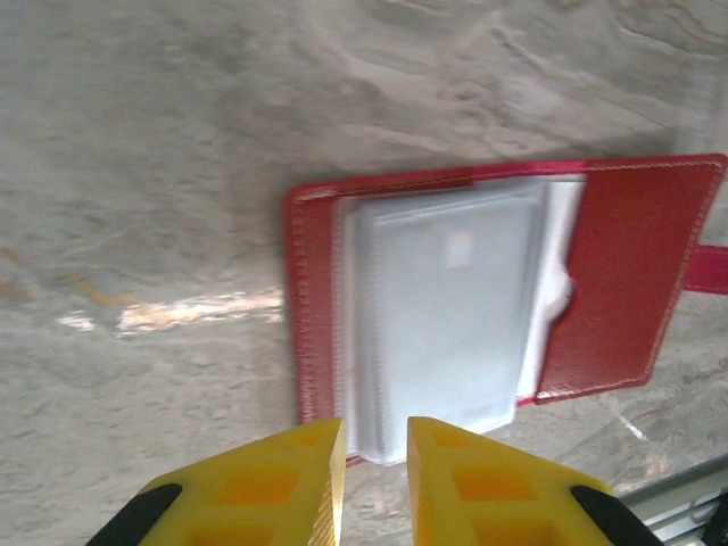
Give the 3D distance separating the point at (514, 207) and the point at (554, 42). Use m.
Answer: 0.049
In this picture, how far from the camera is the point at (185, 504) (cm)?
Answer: 5.9
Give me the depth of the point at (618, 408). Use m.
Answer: 0.225
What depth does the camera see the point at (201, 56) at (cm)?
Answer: 10.0
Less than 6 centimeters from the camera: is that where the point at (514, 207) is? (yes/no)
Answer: no
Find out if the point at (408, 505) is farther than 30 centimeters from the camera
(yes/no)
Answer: no
